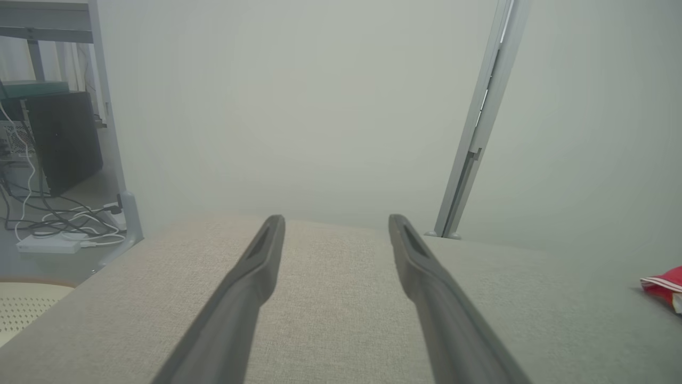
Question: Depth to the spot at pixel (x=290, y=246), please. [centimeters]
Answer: 39.5 cm

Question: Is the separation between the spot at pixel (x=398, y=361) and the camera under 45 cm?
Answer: yes

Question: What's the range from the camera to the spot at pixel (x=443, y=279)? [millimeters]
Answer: 74 mm

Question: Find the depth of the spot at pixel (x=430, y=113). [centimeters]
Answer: 67.7 cm

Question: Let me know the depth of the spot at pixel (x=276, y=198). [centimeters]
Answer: 78.9 cm

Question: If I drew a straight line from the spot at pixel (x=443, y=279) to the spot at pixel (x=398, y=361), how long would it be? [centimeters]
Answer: 20.3 cm

